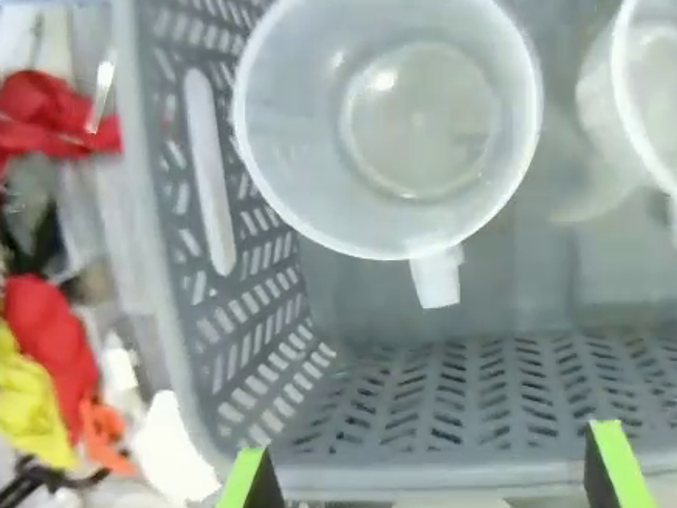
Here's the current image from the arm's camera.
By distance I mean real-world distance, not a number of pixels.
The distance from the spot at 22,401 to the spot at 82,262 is 0.378 meters.
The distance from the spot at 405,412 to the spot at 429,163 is 0.125 meters.
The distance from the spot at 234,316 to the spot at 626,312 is 0.196 meters.
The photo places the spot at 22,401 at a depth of 1.199 meters.
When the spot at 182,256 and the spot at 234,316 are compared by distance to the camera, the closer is the spot at 182,256.
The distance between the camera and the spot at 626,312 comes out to 0.265 meters.
